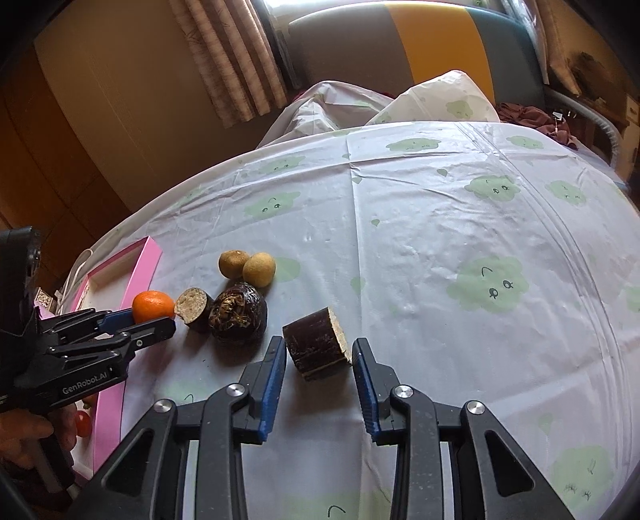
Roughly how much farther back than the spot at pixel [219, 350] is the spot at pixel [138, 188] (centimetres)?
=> 106.3
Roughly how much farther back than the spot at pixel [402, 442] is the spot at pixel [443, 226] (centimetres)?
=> 11.3
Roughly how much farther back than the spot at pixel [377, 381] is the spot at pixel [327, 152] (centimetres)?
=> 21.6
